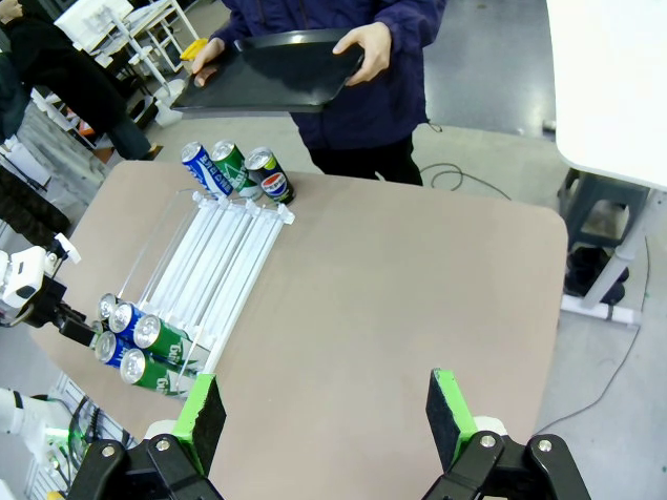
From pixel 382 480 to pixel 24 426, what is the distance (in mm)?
867

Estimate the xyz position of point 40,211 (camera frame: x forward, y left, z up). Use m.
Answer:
(2.121, 2.065, 0.282)

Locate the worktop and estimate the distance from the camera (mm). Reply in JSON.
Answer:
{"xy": [418, 291], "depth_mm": 554}

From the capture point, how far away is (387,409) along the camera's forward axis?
19.11 inches

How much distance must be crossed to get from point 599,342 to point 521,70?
1668 mm

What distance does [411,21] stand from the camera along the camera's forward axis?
0.552 m

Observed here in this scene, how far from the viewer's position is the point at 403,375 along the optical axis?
1.646 ft

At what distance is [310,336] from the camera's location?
1.873ft

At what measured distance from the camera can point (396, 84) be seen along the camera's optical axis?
753 millimetres

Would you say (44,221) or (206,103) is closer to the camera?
(206,103)

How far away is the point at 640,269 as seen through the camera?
49.64 inches

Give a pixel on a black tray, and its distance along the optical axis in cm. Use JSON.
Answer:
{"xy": [270, 70], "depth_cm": 61.8}

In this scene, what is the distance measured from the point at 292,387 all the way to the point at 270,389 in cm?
3.6

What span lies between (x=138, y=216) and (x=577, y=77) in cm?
109.6

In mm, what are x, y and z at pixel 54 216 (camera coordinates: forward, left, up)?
(2265, 2047, 253)

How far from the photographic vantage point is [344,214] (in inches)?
26.06

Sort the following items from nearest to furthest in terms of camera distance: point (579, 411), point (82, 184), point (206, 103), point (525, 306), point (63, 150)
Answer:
1. point (525, 306)
2. point (206, 103)
3. point (579, 411)
4. point (63, 150)
5. point (82, 184)

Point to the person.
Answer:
(355, 94)

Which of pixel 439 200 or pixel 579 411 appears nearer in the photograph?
pixel 439 200

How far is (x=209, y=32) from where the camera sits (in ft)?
11.963
